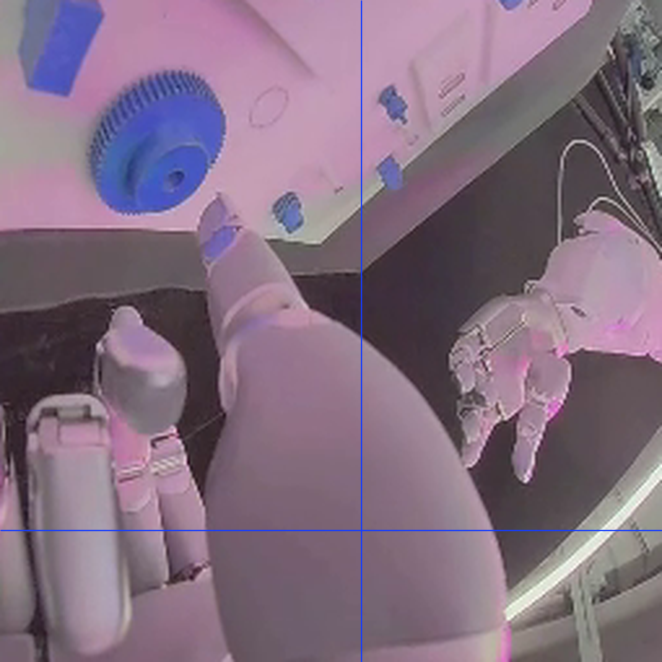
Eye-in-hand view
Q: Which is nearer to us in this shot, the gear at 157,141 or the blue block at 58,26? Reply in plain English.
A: Between the gear at 157,141 and the blue block at 58,26, the one closer to the camera is the blue block.
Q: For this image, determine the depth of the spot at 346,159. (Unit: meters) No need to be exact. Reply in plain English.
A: The spot at 346,159 is at a depth of 0.29 m.
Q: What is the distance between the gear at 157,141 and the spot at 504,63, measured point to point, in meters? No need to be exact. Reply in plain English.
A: Measured in 3D, the distance from the gear at 157,141 to the spot at 504,63 is 0.32 m.
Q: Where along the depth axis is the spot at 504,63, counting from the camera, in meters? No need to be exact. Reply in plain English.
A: From the lens, the spot at 504,63 is about 0.29 m away.
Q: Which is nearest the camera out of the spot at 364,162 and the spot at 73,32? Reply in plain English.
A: Of the two, the spot at 364,162 and the spot at 73,32, the one nearest the camera is the spot at 73,32.
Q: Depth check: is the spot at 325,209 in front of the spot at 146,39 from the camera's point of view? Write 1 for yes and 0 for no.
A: 0
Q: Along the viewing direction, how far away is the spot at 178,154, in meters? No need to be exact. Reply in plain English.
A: The depth of the spot at 178,154 is 0.12 m.
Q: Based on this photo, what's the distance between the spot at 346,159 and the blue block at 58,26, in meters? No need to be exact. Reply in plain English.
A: The spot at 346,159 and the blue block at 58,26 are 0.25 m apart.
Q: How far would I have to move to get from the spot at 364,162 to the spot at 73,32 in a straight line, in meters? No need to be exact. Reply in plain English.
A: Taking depth into account, the spot at 364,162 and the spot at 73,32 are 0.28 m apart.
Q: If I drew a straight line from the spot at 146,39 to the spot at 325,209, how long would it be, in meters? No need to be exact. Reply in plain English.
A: The 3D distance between the spot at 146,39 and the spot at 325,209 comes to 0.27 m.
